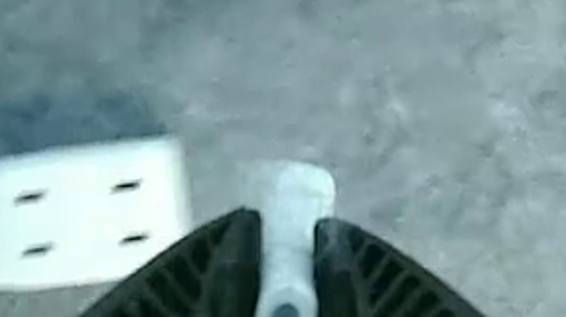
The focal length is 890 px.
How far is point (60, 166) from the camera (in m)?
0.20
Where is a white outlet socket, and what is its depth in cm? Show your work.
Pixel: (64, 211)
Endpoints: (52, 149), (67, 286)
Size in pixels = sqrt((67 - 52)^2 + (286 - 149)^2) = 138 px
True size: about 3.0 cm
Distance = focal length * true size / size in pixels = 890 * 3.0 / 138 = 19.3 cm
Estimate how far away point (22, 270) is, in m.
0.20
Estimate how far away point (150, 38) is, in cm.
21.2
